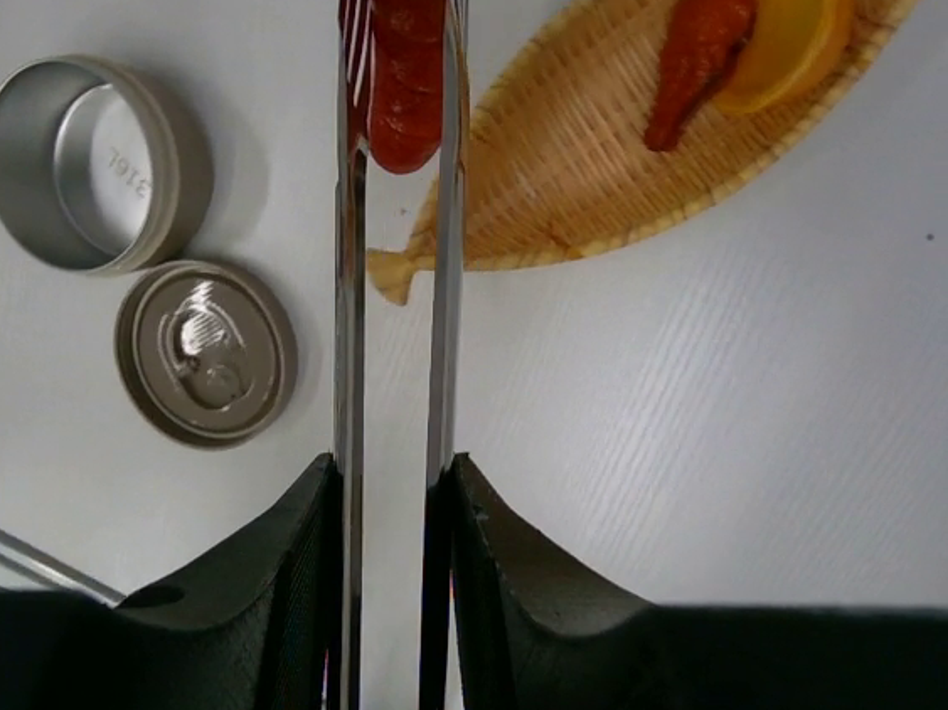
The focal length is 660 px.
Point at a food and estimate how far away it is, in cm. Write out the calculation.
Position in the image: (714, 15)
Edges: (665, 45), (728, 77)
Apparent size = √((728 − 665)² + (77 − 45)²) = 71 px
Physical size ≈ 3.0 cm
Depth = focal length × physical size / apparent size = 660 × 3.0 / 71 = 27.9 cm
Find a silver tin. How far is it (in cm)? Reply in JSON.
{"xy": [96, 157], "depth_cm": 39.3}
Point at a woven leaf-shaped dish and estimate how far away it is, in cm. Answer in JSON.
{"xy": [568, 184], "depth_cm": 32.1}
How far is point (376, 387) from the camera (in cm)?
38.4
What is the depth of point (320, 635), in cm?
9.5
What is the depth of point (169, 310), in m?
0.399
